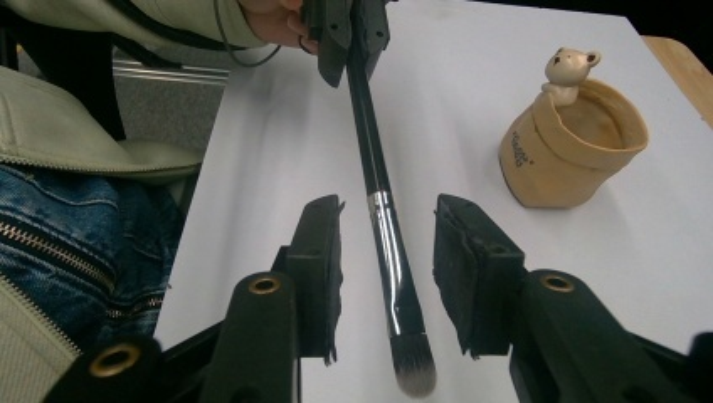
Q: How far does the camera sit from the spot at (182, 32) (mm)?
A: Roughly 300 millimetres
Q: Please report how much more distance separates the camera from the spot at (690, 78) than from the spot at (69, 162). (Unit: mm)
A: Roughly 240 millimetres
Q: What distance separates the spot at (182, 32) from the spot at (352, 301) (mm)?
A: Roughly 256 millimetres
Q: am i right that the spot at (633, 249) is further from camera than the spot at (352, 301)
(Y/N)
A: Y
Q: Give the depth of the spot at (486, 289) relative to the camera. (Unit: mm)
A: Roughly 74 millimetres
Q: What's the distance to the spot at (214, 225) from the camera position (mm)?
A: Roughly 252 millimetres
